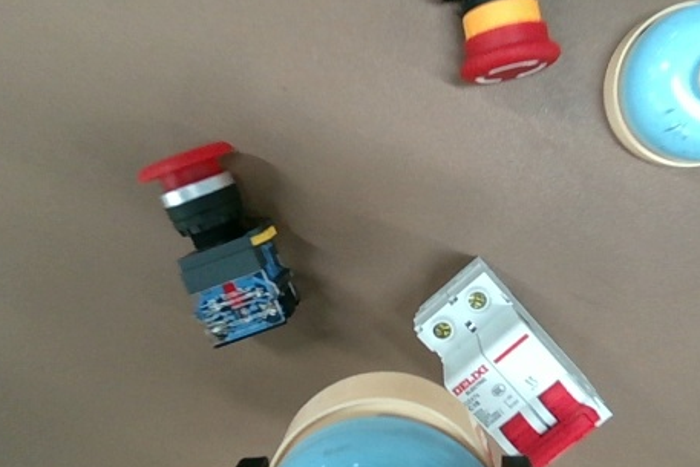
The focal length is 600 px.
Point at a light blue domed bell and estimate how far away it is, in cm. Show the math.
Location: (697, 78)
Edge pixels: (696, 2), (696, 166)
Span in pixels = 166 - 2 = 164 px
Actual span ≈ 5.9 cm
Depth = focal length * actual span / span in pixels = 600 * 5.9 / 164 = 21.6 cm
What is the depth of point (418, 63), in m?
0.245
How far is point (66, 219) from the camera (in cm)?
26.1
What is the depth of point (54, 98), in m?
0.250
